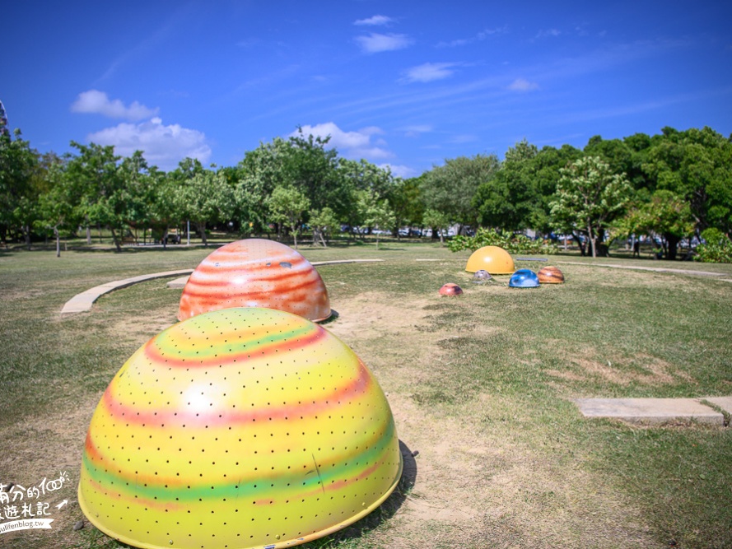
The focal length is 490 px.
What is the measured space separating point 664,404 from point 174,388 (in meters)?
5.47

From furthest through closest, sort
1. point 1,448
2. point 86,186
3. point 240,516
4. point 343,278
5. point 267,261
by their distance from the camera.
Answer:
1. point 86,186
2. point 343,278
3. point 267,261
4. point 1,448
5. point 240,516

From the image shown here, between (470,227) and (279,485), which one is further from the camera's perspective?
(470,227)

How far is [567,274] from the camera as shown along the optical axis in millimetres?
18259

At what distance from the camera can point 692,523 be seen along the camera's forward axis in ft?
12.0

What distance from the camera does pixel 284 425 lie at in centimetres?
322

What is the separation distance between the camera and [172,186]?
49.6 metres

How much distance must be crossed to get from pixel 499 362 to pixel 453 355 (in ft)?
2.52

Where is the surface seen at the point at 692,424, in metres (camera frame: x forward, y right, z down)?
(5.37, 3.57, 1.64)

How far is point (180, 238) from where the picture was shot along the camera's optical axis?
6299cm

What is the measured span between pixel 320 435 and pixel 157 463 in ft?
3.42

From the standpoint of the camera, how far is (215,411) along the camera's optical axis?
3.18 metres

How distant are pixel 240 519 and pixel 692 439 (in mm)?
4567

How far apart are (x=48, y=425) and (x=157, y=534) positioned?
3200 mm

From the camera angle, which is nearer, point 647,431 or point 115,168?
point 647,431

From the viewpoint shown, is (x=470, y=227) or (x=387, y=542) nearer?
(x=387, y=542)

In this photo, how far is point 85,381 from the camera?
6949mm

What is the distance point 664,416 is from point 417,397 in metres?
2.76

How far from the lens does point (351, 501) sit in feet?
11.3

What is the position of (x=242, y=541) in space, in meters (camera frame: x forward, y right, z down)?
(3.10, -0.78, 1.68)

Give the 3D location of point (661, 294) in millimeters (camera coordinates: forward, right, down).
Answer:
(13923, 8374, 560)

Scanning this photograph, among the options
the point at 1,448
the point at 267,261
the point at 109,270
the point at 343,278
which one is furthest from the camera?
the point at 109,270

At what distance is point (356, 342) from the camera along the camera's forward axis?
895 centimetres
